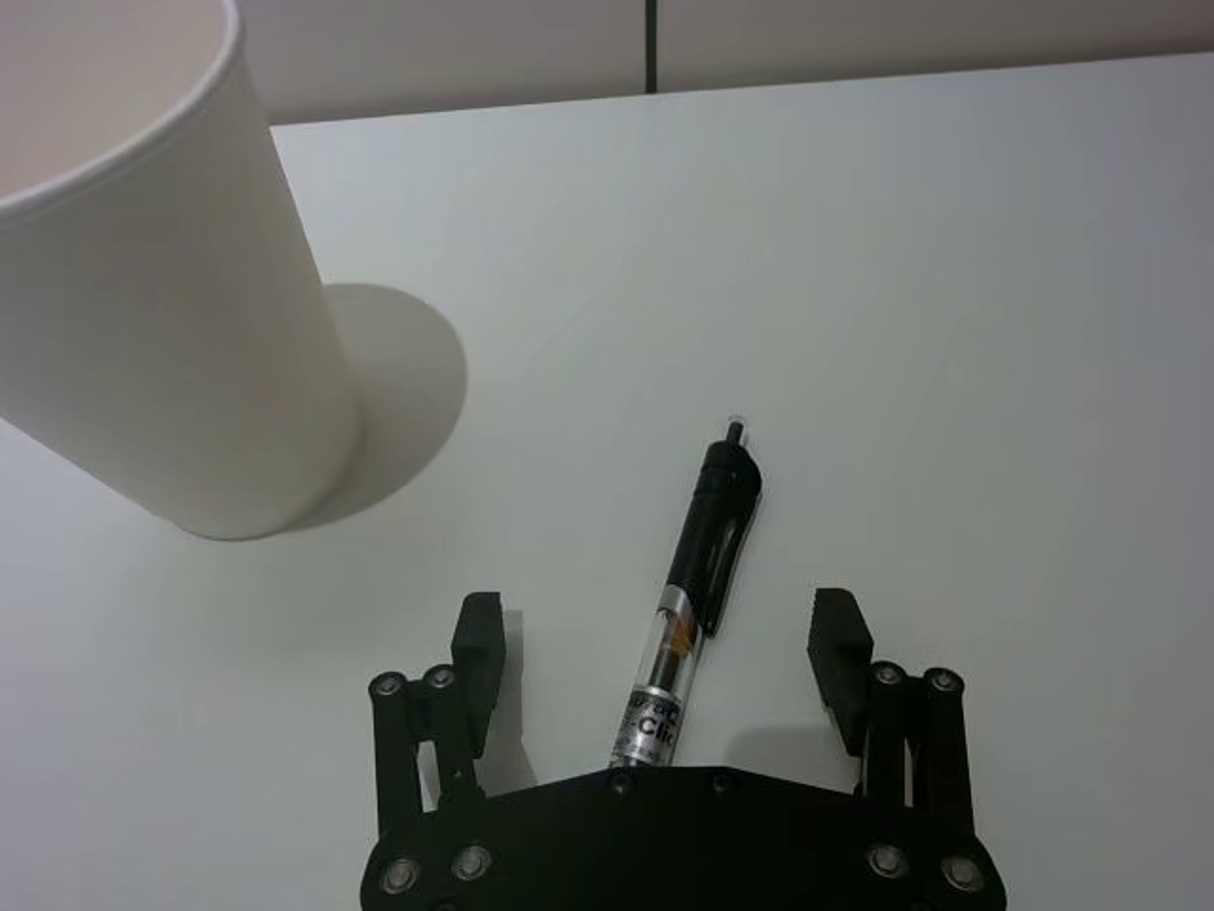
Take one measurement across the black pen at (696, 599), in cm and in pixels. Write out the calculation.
Physical span ~ 1.6 cm
Endpoints: (664, 590), (724, 608)
Apparent span = sqrt((724 - 664)**2 + (608 - 590)**2) = 63 px
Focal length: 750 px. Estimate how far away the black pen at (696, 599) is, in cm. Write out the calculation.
Distance from the camera = focal length * physical span / apparent span = 750 * 1.6 / 63 = 19.0 cm
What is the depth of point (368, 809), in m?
0.164
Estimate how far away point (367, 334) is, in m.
0.241
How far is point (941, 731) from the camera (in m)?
0.136
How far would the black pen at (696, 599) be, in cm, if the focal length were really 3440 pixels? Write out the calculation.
Distance from the camera = focal length * physical span / apparent span = 3440 * 1.6 / 63 = 87.4 cm
